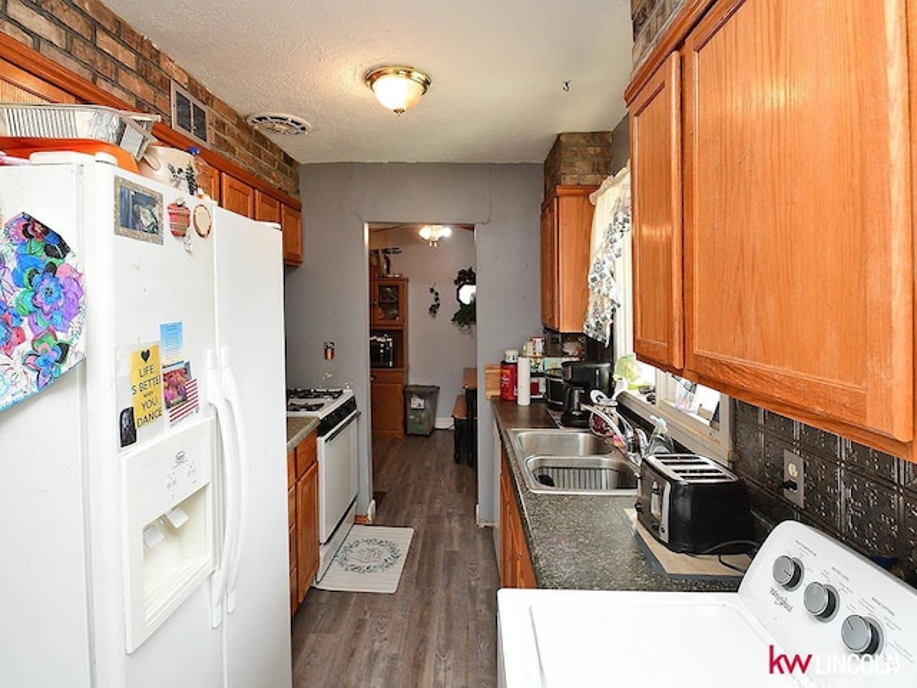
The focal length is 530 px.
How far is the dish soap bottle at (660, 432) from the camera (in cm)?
177.5
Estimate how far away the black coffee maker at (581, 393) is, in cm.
276.8
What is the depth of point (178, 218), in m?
1.226
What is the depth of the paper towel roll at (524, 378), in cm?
329.5
